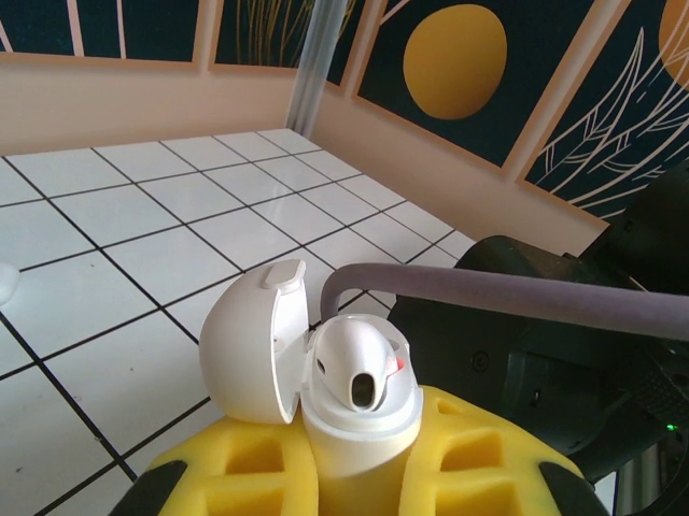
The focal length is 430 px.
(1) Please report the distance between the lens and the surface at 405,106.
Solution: 77.4 centimetres
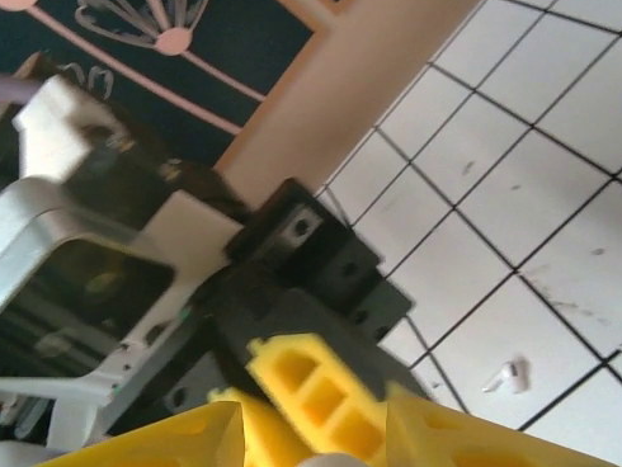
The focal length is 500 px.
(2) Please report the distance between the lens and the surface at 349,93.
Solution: 69.0 centimetres
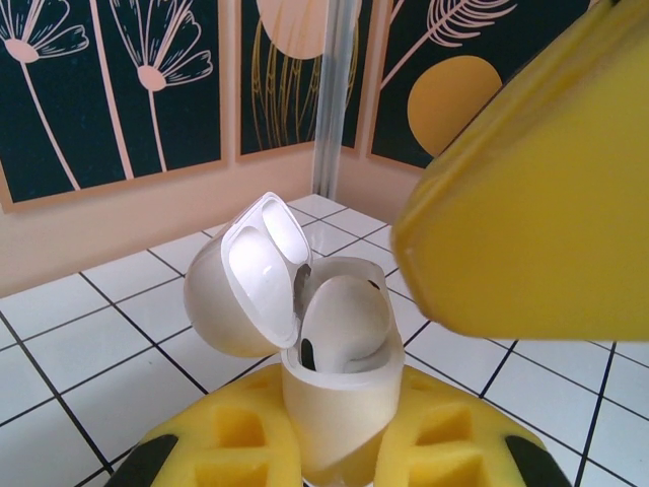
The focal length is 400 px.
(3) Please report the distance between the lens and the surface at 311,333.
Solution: 6.8 centimetres
